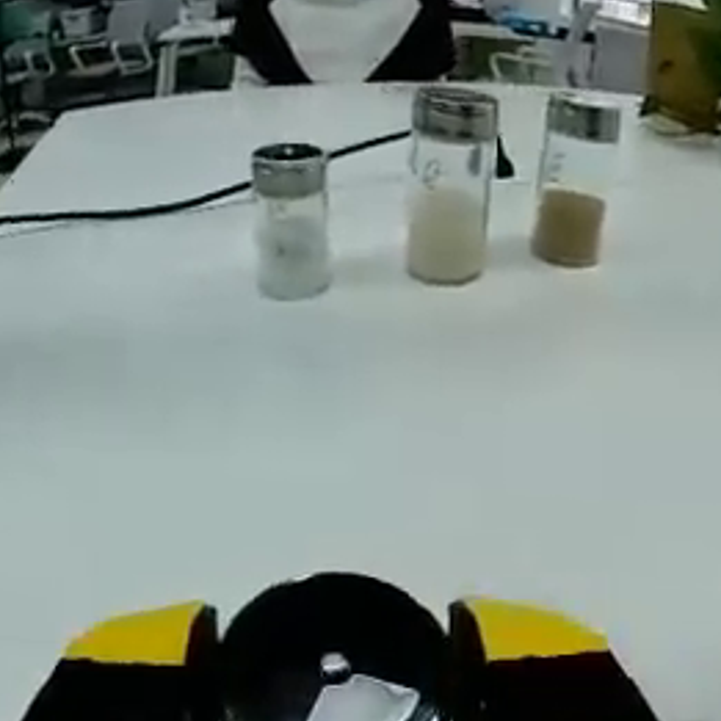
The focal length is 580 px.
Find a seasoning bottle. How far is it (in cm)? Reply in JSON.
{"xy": [451, 120], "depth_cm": 31.7}
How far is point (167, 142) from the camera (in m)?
0.685
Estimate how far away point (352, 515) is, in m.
0.224
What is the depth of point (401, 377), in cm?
29.6
